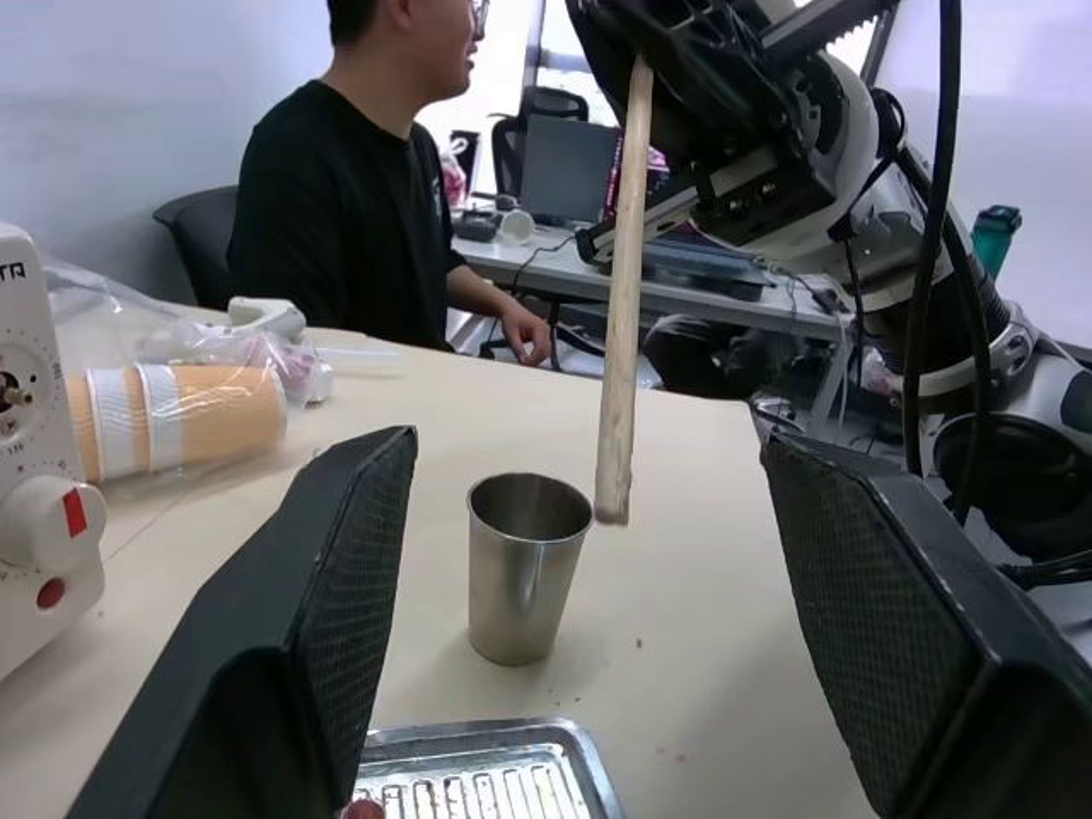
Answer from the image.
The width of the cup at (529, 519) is 4.9cm.
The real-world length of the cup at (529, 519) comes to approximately 9.4cm.
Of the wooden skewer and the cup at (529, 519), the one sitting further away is the cup.
